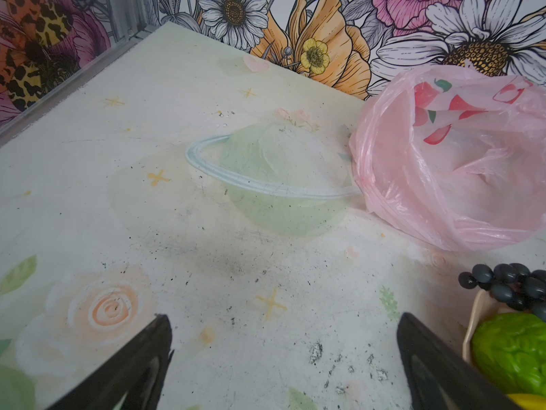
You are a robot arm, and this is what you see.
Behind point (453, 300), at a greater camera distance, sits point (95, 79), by 5 cm.
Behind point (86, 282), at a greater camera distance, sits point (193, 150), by 10 cm.
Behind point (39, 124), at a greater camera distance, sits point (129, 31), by 18 cm.
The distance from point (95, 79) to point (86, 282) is 27 cm.
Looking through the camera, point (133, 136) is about 30 cm away.
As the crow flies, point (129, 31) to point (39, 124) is 29 cm.
